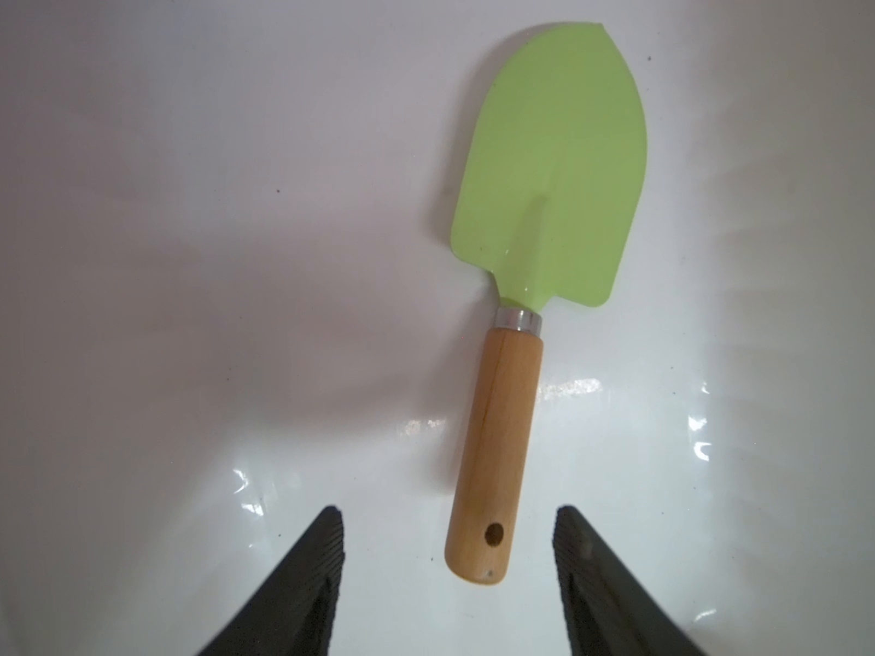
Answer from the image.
Q1. To place the shovel at the yellow handle, would a person move it down or up in the picture?
A1. down

Q2. Which way along the left-right axis of the frame is the hand from the yellow handle?
A2. left

Q3. With the gripper held still, toward which side of the image should the shovel be moved to come in line with it?
A3. left

